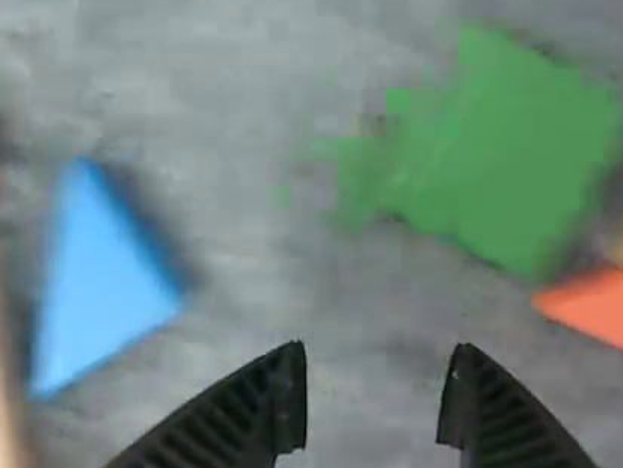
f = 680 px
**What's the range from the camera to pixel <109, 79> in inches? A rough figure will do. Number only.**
5

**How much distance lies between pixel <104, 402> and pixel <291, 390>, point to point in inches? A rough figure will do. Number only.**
2

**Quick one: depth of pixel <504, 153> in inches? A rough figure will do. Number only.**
5

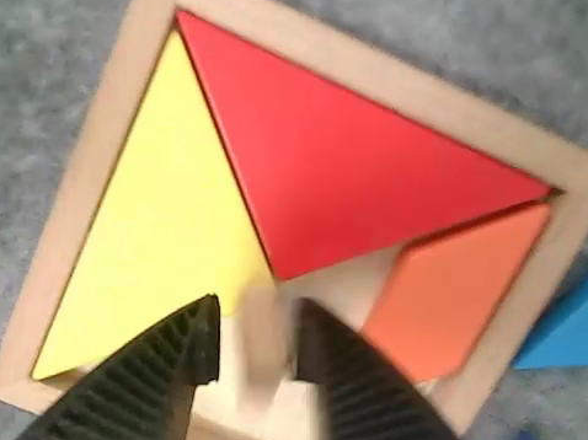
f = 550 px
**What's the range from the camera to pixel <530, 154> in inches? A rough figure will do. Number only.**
5

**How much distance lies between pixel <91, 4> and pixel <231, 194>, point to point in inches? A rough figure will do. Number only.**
2

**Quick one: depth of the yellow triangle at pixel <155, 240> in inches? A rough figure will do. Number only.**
6

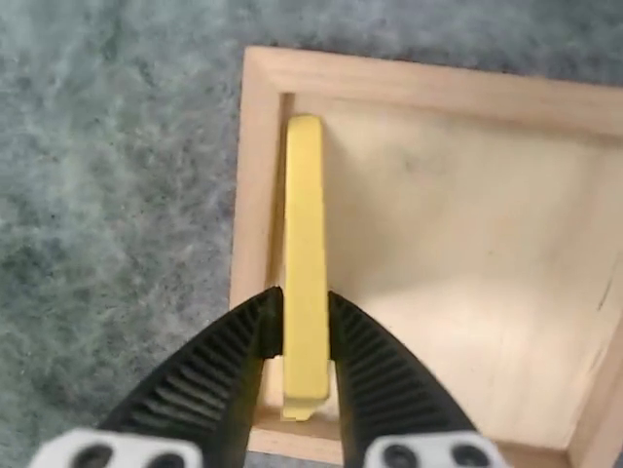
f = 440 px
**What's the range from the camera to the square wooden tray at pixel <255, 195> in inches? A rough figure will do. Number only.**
6

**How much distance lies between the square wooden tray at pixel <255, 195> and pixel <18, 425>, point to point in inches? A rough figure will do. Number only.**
6

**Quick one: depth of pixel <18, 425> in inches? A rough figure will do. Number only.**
7

